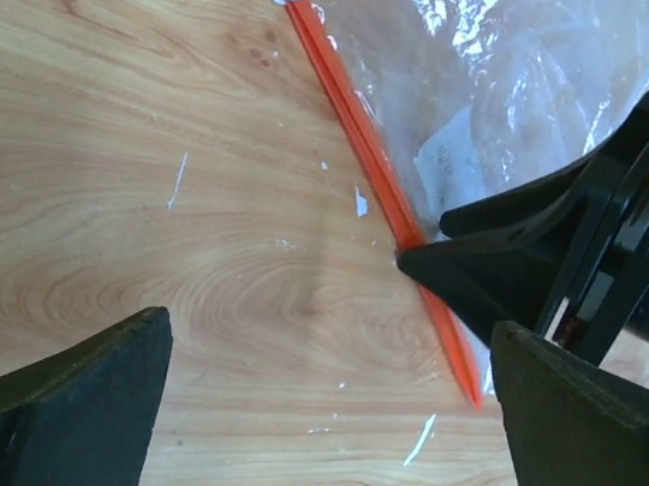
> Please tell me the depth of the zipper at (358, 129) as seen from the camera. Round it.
The range from the camera to the zipper at (358, 129) is 10 inches.
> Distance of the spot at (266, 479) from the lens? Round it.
The depth of the spot at (266, 479) is 9 inches.
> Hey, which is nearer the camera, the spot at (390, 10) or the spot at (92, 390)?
Of the two, the spot at (390, 10) and the spot at (92, 390), the one nearest the camera is the spot at (92, 390).
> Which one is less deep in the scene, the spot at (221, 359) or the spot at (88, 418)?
The nearer to the camera, of the spot at (221, 359) and the spot at (88, 418), is the spot at (88, 418).
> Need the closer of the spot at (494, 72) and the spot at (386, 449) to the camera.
Of the spot at (494, 72) and the spot at (386, 449), the lower depth value goes to the spot at (386, 449).
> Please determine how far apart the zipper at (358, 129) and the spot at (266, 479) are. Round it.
Going straight from the zipper at (358, 129) to the spot at (266, 479) covers 6 inches.
